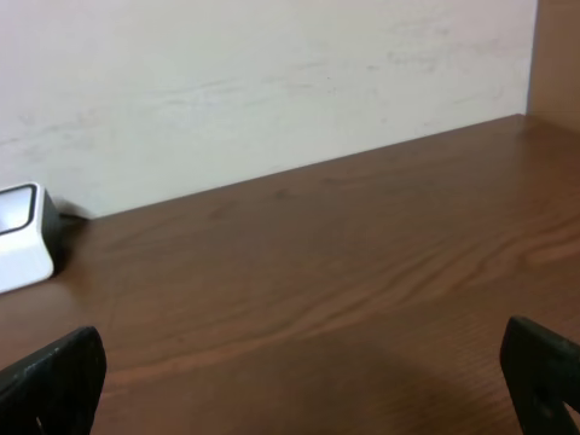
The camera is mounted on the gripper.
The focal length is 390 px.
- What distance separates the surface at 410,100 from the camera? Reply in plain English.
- The depth is 0.60 meters.
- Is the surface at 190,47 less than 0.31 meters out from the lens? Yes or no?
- no
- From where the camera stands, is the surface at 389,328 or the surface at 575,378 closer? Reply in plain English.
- The surface at 575,378 is closer.
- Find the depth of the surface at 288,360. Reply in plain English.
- The depth is 0.30 meters.
